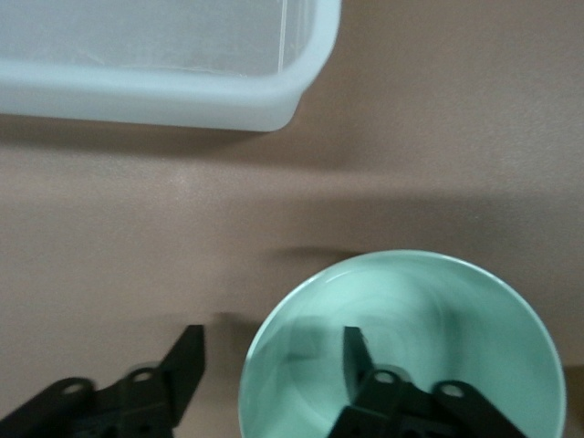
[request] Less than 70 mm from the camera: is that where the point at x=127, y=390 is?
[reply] No.
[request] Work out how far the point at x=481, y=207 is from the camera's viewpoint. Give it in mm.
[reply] 167
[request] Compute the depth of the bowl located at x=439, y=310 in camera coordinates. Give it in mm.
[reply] 169
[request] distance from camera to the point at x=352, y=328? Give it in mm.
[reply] 153
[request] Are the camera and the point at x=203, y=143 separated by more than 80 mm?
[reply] Yes.
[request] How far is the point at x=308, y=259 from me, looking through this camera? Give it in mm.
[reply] 169
